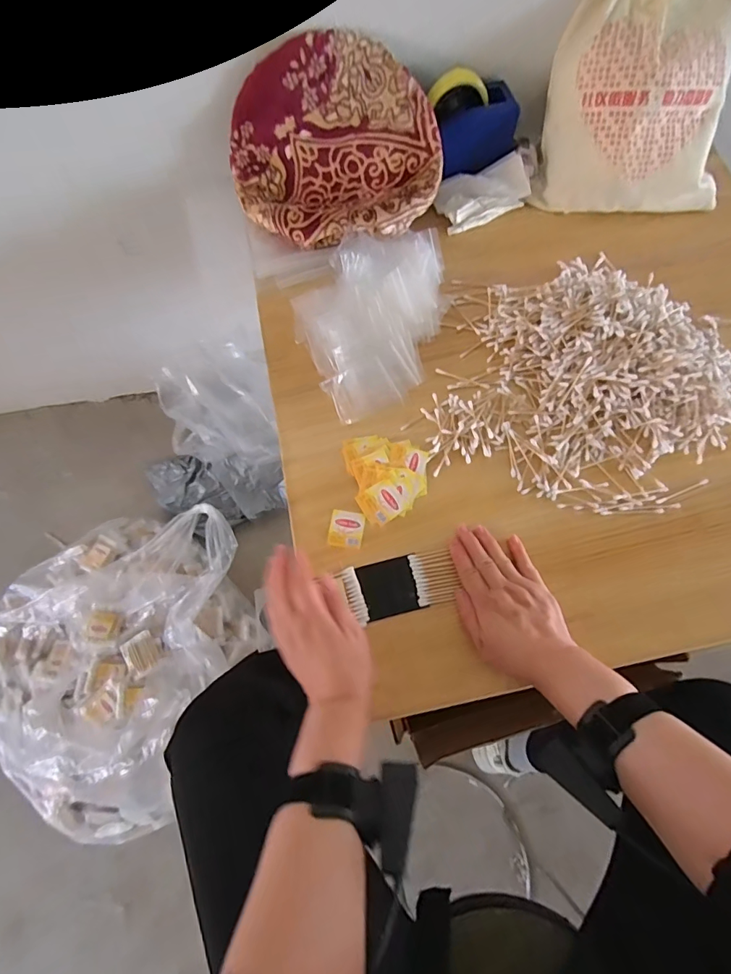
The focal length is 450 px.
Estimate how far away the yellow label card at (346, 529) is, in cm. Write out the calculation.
Edge pixels: (348, 511), (343, 549)
Actual span ≈ 4.4 cm
Apparent span = sqrt((348 - 343)^2 + (549 - 511)^2) = 38 px
Depth = focal length * actual span / apparent span = 450 * 4.4 / 38 = 52.1 cm
